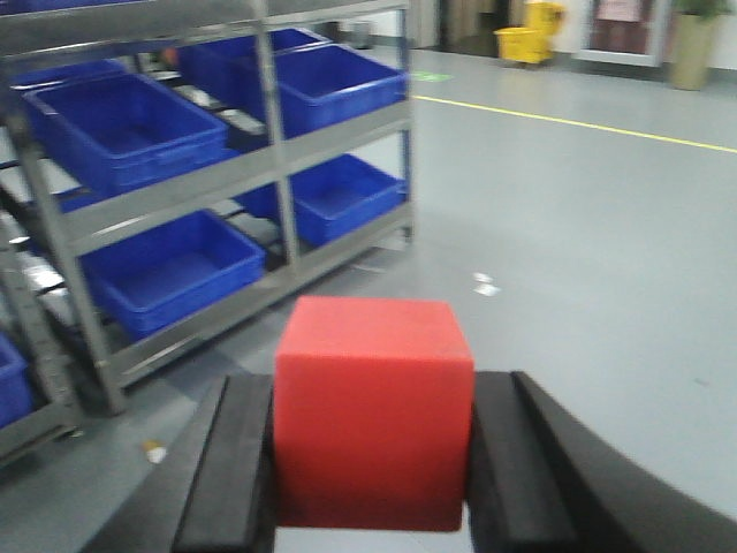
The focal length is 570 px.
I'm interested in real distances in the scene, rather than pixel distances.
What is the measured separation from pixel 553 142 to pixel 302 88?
194.5cm

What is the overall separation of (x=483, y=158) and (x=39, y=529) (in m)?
2.67

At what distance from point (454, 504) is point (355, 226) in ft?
6.38

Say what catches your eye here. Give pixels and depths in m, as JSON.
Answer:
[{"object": "red block", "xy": [374, 408], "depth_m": 0.097}]

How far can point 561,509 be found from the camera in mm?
83

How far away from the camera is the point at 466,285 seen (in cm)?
208.5

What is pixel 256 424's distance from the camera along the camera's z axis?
100 millimetres

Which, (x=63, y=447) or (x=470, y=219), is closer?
(x=63, y=447)

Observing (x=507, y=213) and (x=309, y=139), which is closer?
(x=309, y=139)

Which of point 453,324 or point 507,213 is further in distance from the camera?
point 507,213

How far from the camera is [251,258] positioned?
67.14 inches

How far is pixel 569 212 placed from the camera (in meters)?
2.49

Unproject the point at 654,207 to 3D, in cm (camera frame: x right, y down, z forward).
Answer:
(126.8, -21.4, 256.7)

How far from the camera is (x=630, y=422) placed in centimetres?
148.6

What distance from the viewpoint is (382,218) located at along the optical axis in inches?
83.49

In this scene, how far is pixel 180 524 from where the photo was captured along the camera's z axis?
0.07 m

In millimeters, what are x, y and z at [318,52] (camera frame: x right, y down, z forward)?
(-179, -711, 2000)

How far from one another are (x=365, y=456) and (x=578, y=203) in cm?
263.8
